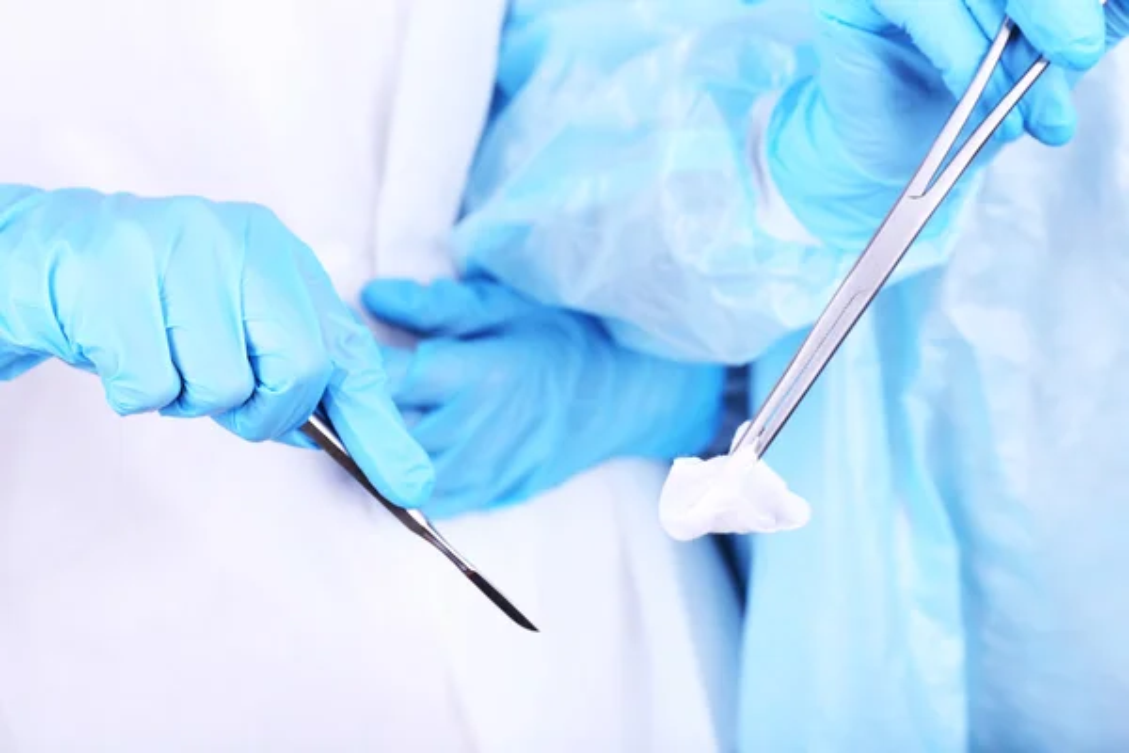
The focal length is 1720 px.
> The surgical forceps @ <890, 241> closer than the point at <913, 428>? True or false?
true
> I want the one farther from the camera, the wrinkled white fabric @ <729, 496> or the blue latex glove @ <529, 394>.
blue latex glove
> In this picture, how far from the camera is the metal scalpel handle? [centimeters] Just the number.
60.2
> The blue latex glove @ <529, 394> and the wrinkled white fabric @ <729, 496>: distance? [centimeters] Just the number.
19.2
